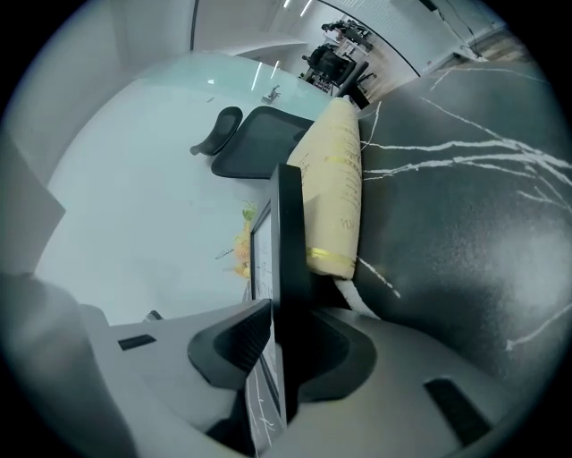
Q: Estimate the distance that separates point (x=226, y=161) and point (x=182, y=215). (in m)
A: 0.321 m
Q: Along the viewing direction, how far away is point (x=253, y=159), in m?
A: 0.477 m
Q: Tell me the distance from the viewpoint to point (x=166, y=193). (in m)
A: 0.512 m
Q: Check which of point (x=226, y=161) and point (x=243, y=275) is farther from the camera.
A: Point (x=226, y=161)
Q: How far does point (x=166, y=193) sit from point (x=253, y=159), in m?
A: 0.458 m
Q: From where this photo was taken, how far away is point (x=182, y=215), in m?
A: 0.531 m
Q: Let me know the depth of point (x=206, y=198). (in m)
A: 0.585 m
